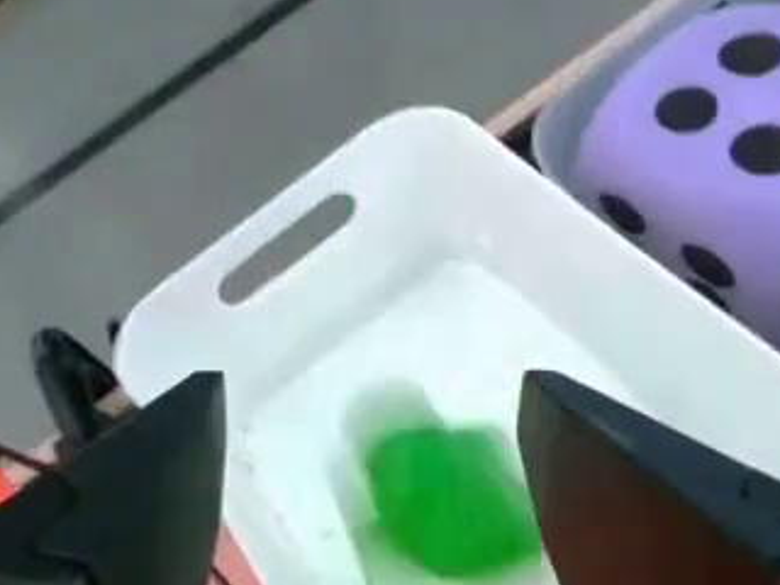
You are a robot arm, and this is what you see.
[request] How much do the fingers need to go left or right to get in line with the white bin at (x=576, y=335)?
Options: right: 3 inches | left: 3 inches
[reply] right: 3 inches
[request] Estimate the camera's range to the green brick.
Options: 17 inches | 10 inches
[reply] 10 inches
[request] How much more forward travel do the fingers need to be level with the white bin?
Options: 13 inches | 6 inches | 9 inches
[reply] 6 inches
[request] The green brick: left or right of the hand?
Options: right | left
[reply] right
